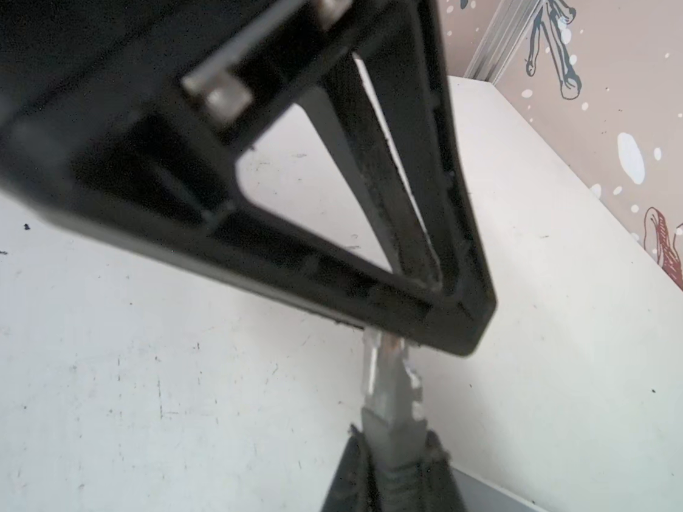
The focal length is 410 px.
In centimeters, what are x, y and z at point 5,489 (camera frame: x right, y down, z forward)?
(-12.3, 8.0, 17.8)

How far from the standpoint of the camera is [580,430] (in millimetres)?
262

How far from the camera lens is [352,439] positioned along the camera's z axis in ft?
0.304

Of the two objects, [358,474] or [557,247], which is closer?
[358,474]

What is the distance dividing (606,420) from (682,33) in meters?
0.430

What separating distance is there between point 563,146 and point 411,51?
59.4 cm

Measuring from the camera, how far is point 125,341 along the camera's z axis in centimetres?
22.2

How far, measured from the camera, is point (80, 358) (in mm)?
212

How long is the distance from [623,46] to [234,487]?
60.3 centimetres

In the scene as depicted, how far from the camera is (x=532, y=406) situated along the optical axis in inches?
10.34

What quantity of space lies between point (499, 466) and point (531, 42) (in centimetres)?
58.7

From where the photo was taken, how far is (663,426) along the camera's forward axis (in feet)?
0.929

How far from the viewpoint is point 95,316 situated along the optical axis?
226 millimetres

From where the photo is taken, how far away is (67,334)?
0.217m

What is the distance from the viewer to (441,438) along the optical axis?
23.4 centimetres

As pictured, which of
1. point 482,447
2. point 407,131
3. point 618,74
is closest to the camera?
point 407,131

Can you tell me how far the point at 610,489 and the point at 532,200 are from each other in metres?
0.268

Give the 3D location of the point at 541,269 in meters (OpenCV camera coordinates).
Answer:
(0.182, 0.012, 0.354)

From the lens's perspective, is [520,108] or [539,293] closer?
[539,293]

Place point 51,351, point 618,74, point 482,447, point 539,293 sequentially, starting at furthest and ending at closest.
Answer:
point 618,74, point 539,293, point 482,447, point 51,351

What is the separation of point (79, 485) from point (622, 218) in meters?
0.575

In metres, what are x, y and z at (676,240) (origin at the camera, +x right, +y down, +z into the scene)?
(0.399, -0.016, 0.440)

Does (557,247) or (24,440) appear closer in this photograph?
(24,440)
